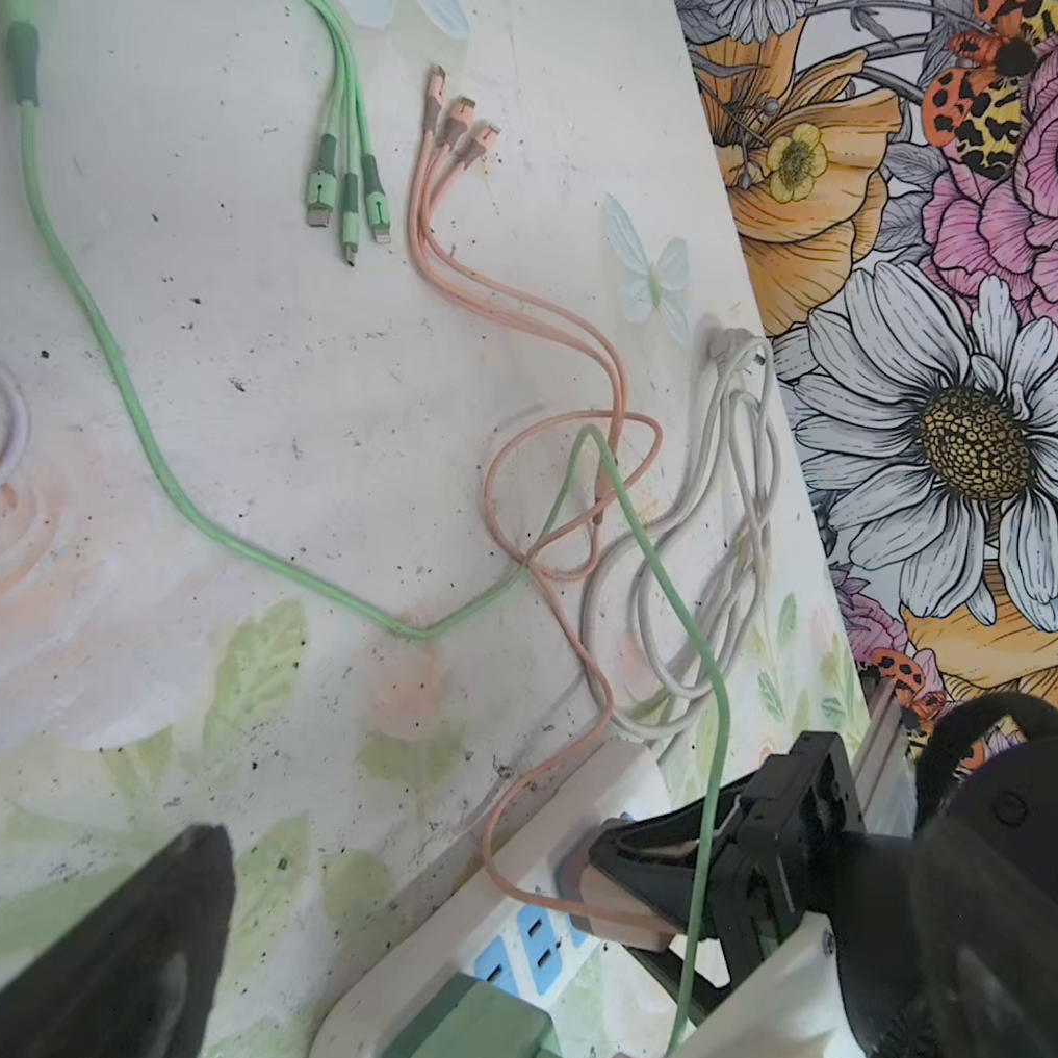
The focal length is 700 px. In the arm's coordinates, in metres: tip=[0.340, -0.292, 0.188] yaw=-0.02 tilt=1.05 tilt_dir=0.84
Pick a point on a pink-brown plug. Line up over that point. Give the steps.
Pink-brown plug: pixel (614, 923)
Spot straight below the gripper: (126, 756)
Offset right in the picture ≈ 0.163 m
Offset up in the picture ≈ -0.068 m
Picture right, in the arm's axes = (cos(yaw), sin(yaw)) = (cos(-0.02), sin(-0.02)) = (1.000, -0.020)
Picture up, in the arm's axes = (-sin(yaw), cos(yaw)) = (0.020, 1.000)
Move = offset right · picture right + offset up · picture up = 0.163 · (1.000, -0.020) + (-0.068) · (0.020, 1.000) = (0.162, -0.071) m
Goal = tip + move = (0.340, -0.292) + (0.162, -0.071) = (0.502, -0.363) m
Distance to move = √(0.162² + (-0.071)²) = 0.177 m
Lined up already (within 0.02 m)? 0.177 ≥ 0.02, so no
